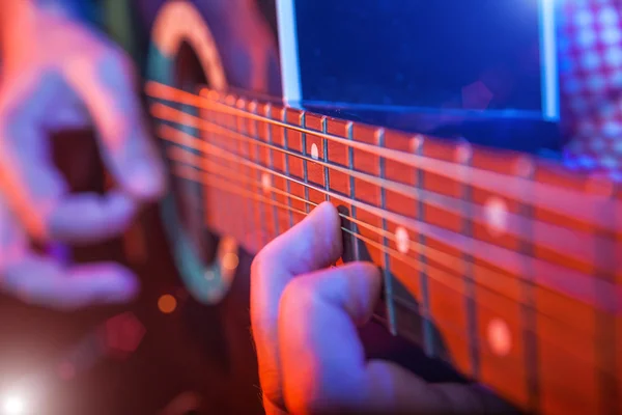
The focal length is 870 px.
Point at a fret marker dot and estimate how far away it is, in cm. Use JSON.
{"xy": [500, 337], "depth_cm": 17.5}
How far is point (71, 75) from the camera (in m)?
0.40
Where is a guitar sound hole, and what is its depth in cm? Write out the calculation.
Position in the image: (186, 186)
Edge pixels: (186, 43), (204, 263)
Apparent span = sqrt((204 - 186)**2 + (263 - 43)**2) = 221 px
True span ~ 9.8 cm
Distance = focal length * true span / apparent span = 870 * 9.8 / 221 = 38.6 cm
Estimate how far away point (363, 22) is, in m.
0.25
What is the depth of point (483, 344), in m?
0.18
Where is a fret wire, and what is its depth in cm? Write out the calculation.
Position in the image: (530, 296)
Edge pixels: (526, 159), (534, 412)
Apparent span = sqrt((534 - 526)**2 + (412 - 159)**2) = 253 px
True span ~ 4.9 cm
Distance = focal length * true span / apparent span = 870 * 4.9 / 253 = 16.8 cm
